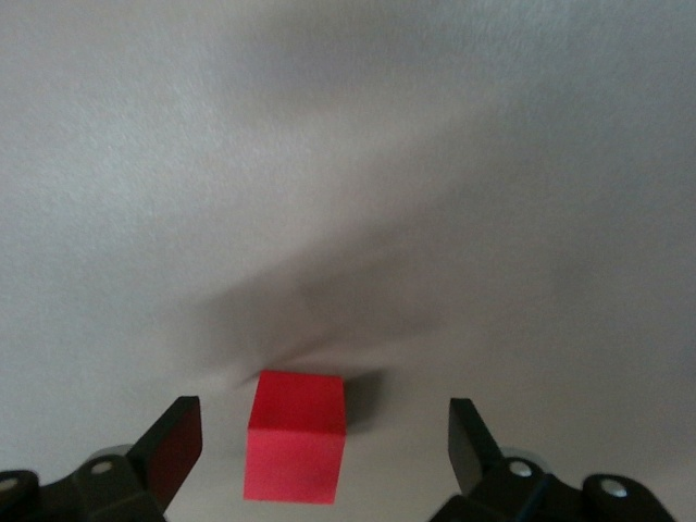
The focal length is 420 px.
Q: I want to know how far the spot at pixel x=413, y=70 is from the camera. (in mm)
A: roughly 131 mm
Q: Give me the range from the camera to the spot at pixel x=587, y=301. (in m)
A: roughly 0.163 m
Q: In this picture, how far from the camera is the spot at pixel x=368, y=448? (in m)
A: roughly 0.184 m
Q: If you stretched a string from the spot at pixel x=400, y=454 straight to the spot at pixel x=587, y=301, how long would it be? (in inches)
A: roughly 4.0 in
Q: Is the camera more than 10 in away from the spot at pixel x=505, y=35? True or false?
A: false
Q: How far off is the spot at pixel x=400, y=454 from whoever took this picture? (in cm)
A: roughly 18.5 cm
